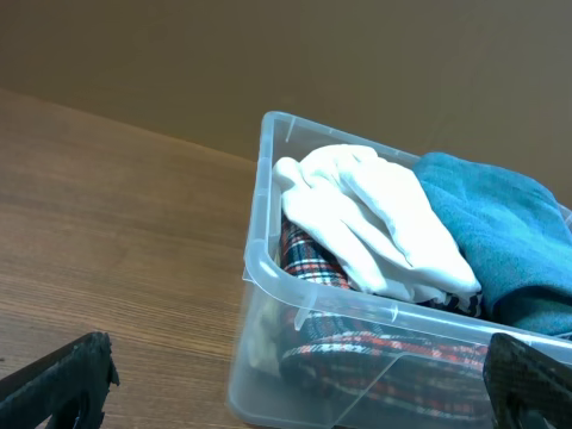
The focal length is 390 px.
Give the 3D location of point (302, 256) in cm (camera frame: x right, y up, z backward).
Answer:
(1.2, -3.1, -28.5)

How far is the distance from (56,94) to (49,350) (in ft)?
1.432

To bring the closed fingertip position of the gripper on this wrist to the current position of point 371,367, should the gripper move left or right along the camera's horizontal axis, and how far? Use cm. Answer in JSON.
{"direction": "right", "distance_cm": 4.5}

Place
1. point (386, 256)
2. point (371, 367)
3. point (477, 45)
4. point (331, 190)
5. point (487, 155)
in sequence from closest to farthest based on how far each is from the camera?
point (371, 367) → point (386, 256) → point (331, 190) → point (477, 45) → point (487, 155)

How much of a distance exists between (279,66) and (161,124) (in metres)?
0.196

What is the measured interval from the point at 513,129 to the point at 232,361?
22.00 inches

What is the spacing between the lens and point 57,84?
55.5 centimetres

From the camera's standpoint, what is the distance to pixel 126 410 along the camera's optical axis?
24.1 cm

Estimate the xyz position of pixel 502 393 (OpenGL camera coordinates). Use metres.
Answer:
(0.050, -0.041, -0.086)

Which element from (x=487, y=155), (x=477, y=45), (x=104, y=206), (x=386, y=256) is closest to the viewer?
(x=386, y=256)

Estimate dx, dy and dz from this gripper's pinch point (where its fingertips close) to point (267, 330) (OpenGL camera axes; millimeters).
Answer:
(-13, -28, -110)

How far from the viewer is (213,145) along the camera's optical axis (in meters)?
0.605

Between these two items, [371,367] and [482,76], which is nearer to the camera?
[371,367]

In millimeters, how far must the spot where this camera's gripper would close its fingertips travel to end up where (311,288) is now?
85

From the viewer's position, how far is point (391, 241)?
0.259 meters

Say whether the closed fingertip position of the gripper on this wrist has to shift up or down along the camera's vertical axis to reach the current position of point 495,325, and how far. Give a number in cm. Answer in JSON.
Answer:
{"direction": "down", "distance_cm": 2.6}

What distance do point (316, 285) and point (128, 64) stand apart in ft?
1.614

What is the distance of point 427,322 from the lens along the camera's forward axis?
19.1 centimetres

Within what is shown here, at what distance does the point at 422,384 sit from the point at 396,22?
467 mm

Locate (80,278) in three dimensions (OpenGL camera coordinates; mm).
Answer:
(-165, -51, -317)

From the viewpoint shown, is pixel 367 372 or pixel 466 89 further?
pixel 466 89

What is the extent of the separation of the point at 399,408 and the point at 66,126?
515mm

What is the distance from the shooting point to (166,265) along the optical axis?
360 mm

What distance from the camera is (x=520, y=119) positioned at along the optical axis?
587 mm

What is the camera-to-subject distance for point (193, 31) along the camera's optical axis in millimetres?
520

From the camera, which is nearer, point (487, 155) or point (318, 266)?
point (318, 266)

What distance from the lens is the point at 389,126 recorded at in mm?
592
